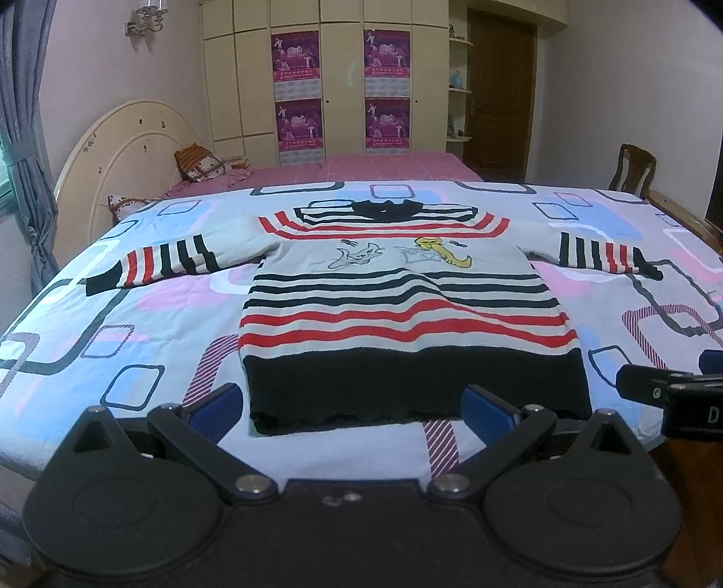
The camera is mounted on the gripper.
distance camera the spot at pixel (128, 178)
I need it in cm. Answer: 131.6 cm
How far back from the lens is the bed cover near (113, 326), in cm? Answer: 39.9 cm
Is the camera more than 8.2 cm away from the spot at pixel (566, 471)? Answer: Nope
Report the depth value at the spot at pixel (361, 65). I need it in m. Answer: 2.321 m
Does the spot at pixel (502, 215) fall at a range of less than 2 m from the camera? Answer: Yep
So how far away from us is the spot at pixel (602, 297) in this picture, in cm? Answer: 44.3 cm
